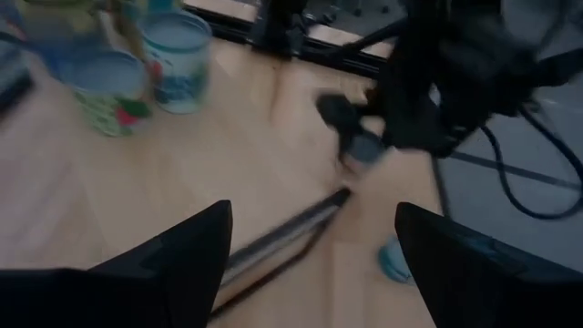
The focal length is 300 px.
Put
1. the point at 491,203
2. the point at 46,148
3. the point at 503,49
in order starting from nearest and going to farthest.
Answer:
the point at 503,49 < the point at 46,148 < the point at 491,203

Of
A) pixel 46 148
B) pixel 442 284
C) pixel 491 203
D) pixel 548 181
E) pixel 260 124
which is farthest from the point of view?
pixel 548 181

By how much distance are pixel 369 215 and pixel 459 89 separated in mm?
262

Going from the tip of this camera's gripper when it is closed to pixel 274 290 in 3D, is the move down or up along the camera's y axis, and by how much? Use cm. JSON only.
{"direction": "down", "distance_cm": 14.0}

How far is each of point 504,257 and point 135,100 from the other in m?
0.299

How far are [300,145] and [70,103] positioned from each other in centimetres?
33.9

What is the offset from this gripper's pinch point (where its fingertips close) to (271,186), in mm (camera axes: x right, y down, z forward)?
(-33, 0, 186)

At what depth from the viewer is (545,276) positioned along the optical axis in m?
0.058

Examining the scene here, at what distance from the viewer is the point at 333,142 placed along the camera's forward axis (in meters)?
0.560

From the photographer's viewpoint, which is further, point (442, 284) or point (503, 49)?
point (503, 49)

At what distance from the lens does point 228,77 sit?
1.247ft

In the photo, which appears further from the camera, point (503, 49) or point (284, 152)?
point (284, 152)

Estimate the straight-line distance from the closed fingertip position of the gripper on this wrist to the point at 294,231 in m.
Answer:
0.135

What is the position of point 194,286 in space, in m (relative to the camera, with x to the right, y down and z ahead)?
(-0.025, 0.030, 0.073)

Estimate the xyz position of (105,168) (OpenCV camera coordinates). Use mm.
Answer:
(-170, 1, 264)

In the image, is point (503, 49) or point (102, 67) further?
point (102, 67)

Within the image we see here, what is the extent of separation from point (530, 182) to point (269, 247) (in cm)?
239.1

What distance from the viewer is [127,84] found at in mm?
266

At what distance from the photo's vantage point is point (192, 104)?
322 mm

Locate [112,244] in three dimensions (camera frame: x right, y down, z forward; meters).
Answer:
(-0.141, 0.060, 0.227)

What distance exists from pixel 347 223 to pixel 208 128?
262 mm

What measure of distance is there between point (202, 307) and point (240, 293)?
0.314 meters

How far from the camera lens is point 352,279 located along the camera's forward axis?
0.412 metres

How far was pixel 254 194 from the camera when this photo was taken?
0.286 metres

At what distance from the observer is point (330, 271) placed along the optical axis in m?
0.410

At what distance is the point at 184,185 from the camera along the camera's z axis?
273 mm

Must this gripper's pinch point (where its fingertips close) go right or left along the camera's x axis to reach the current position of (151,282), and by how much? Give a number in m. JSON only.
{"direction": "left", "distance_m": 0.037}
